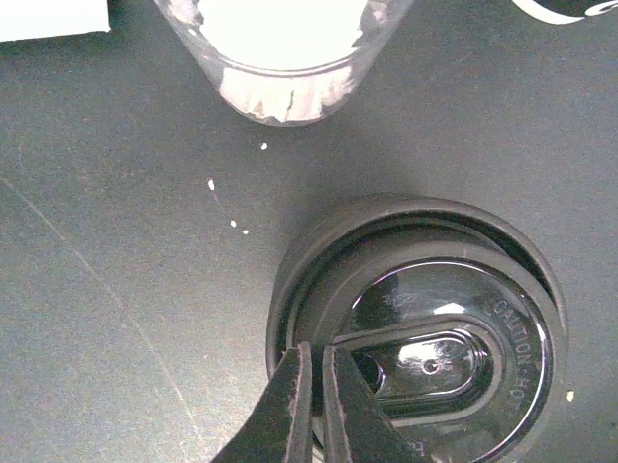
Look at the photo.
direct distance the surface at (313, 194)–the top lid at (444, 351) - 102 mm
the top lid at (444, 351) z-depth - 101 mm
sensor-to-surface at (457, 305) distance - 99 mm
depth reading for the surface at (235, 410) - 192 mm
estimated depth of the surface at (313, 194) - 184 mm
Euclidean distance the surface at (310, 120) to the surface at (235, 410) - 145 mm
